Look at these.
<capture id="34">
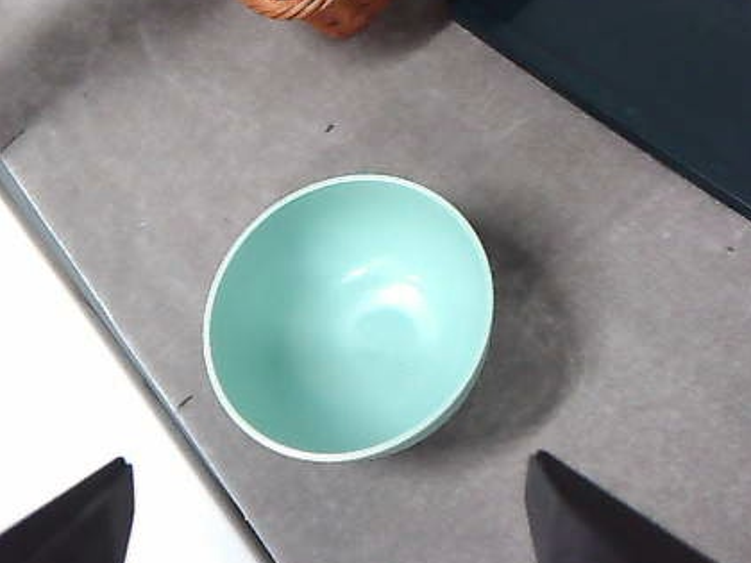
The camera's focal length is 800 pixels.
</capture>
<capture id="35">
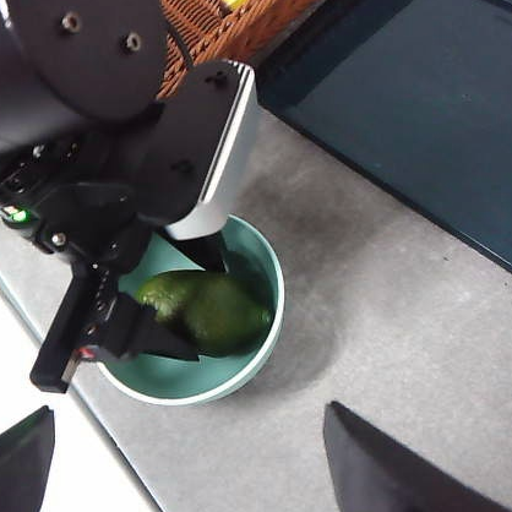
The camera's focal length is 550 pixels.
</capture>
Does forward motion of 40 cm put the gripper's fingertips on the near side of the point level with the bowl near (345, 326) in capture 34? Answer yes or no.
no
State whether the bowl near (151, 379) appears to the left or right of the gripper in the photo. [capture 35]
left
